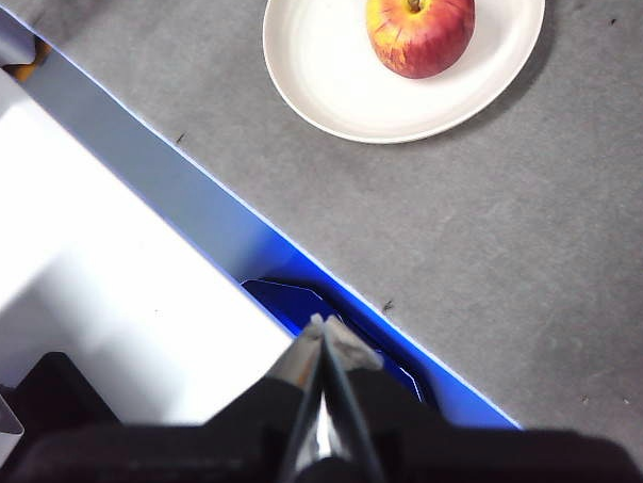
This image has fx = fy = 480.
From the viewpoint of this photo, the point at (555, 434) is 58 mm away.
In camera coordinates, the point at (425, 332) has a depth of 312 mm.
From where the picture was taken, the point at (545, 131) is about 321 mm away.
